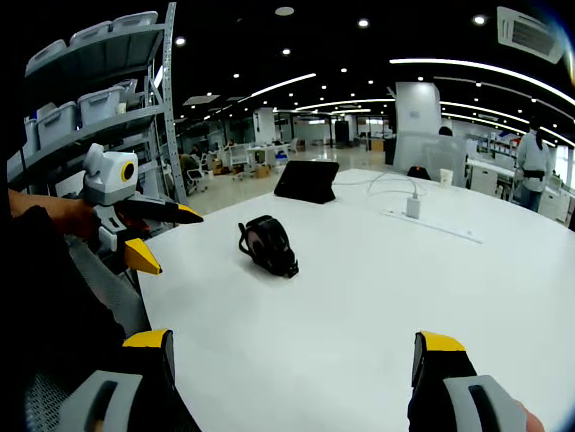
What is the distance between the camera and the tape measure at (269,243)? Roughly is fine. Roughly 13 inches from the viewpoint.
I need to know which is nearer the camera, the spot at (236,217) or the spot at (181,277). The spot at (181,277) is the nearer one.
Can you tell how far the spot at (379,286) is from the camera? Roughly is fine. Roughly 11 inches.
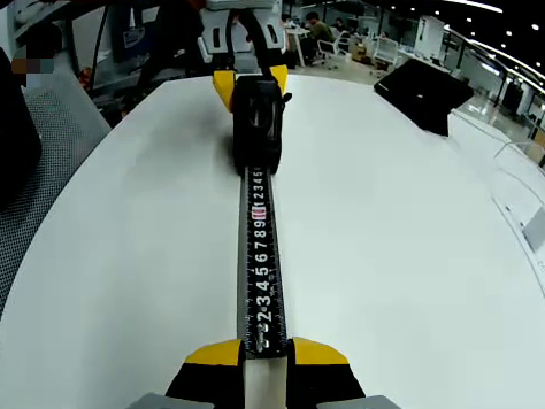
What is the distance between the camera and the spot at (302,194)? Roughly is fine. Roughly 9 inches from the viewpoint.
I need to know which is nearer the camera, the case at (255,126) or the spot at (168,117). The case at (255,126) is the nearer one.
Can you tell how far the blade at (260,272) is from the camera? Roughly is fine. Roughly 6 inches.
